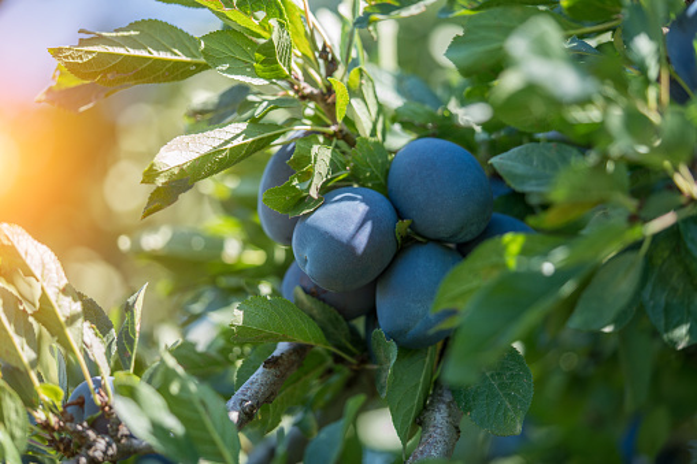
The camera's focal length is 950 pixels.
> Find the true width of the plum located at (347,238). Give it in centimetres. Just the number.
4.1
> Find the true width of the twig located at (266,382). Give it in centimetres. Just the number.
1.2
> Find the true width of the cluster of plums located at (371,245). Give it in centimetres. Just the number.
9.4
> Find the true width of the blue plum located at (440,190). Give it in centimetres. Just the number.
3.7
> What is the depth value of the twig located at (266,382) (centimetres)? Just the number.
36.9
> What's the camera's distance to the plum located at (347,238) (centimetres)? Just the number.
35.6
